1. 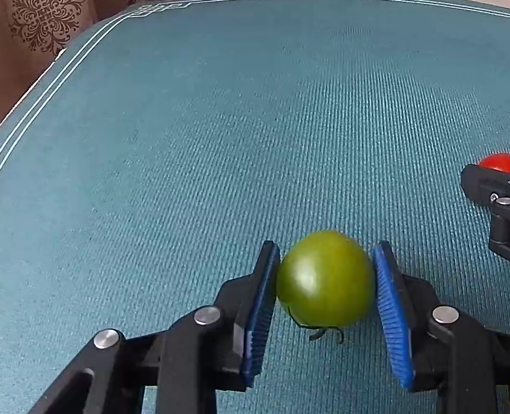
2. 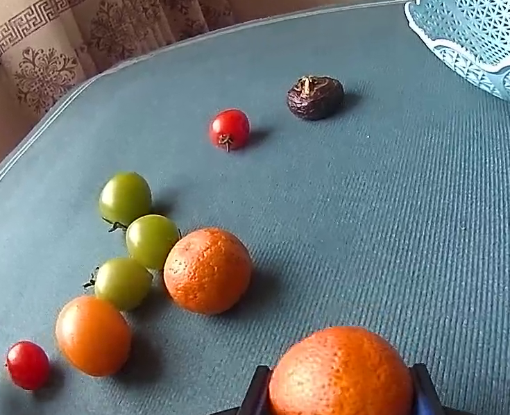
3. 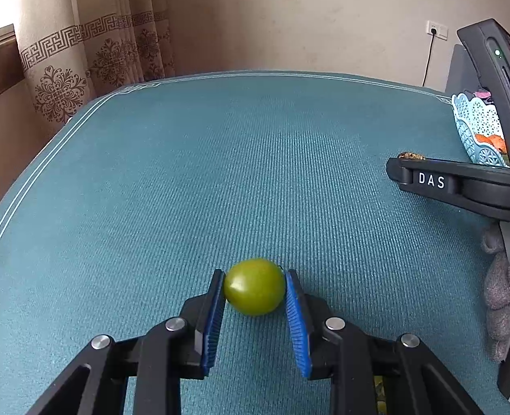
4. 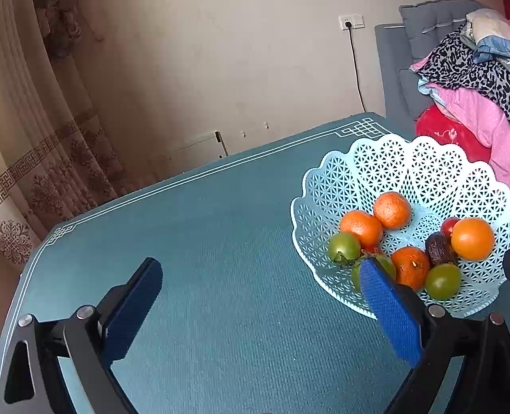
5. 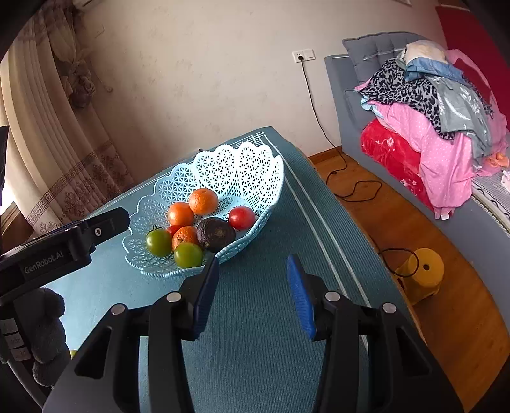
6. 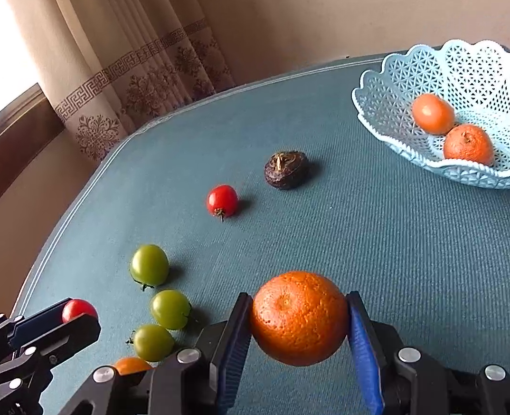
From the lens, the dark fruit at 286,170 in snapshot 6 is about 24.5 cm away.
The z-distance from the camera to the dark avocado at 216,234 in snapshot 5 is 20.2 cm.
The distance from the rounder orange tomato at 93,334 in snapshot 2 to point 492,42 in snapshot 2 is 33.4 cm.
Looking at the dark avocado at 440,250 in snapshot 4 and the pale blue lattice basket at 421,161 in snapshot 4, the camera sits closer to the dark avocado.
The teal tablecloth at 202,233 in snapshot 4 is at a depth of 31.1 cm.
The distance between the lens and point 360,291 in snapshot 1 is 10.6 cm.
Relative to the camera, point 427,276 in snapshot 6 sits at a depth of 14.6 cm.
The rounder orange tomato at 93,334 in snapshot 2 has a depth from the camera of 17.6 cm.
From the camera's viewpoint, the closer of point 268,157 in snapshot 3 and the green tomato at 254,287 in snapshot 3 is the green tomato at 254,287 in snapshot 3.
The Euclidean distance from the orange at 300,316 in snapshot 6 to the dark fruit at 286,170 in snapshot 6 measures 16.3 cm.
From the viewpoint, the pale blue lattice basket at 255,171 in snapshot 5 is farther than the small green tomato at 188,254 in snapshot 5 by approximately 8.8 cm.
